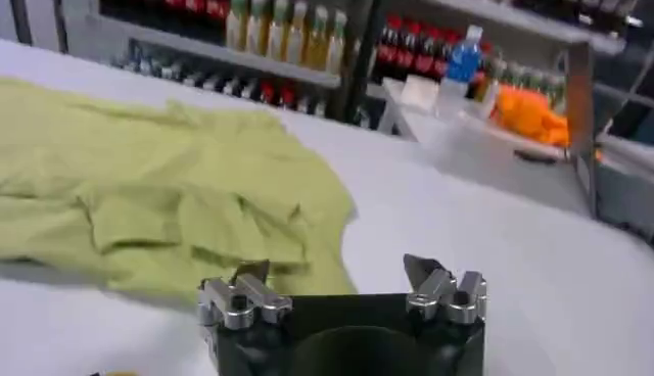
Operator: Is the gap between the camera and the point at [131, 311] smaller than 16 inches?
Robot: Yes.
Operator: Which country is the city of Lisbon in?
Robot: Lisbon is in Portugal.
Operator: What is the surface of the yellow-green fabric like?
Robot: It is plain in colour, with wrinkles and folds across it.
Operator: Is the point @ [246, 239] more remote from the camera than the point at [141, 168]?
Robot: No.
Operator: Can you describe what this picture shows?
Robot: A robot gripper is above a white table with a crumpled yellow-green garment on it, and shelves of bottled drinks stand in the background.
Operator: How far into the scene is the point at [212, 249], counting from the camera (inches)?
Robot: 9.9
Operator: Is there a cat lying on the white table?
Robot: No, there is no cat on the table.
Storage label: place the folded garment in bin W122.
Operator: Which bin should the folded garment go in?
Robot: Bin W122.
